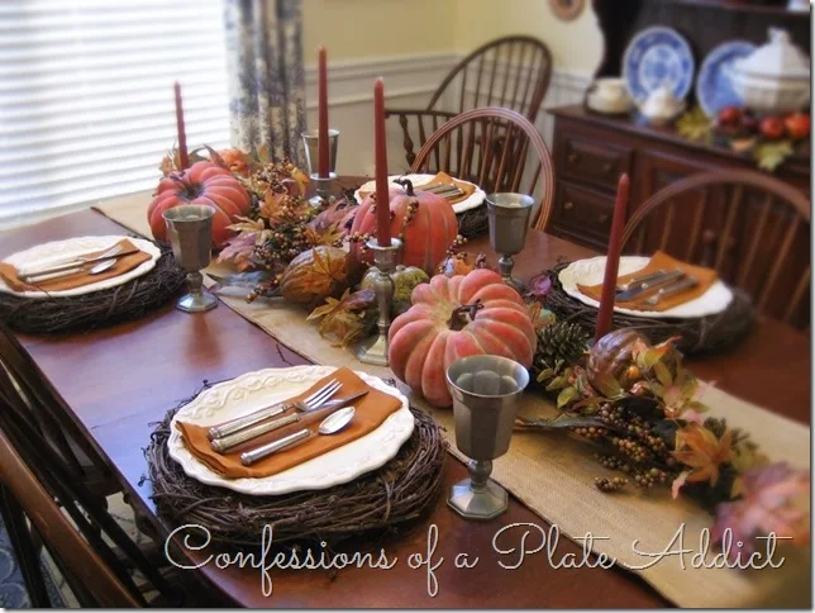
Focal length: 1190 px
Q1. distance from the pewter goblet @ column 484, row 427 to the red taper candle @ column 613, row 260? (in meters) Number only.
A1. 0.22

Q2. Which item takes up more length in the real world, the pewter goblet @ column 484, row 427 or the orange cloth napkin @ column 303, row 451?
A2. orange cloth napkin

